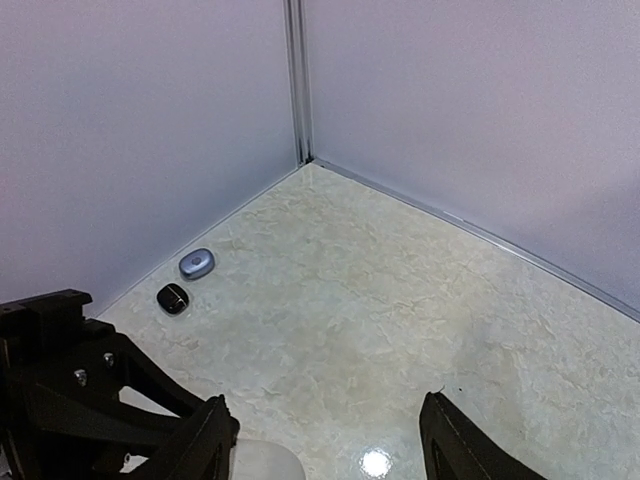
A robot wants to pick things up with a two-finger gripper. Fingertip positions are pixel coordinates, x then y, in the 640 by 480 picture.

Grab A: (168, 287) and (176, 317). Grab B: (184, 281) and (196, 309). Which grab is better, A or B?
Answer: A

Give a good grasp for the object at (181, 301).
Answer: [[156, 311], [191, 290]]

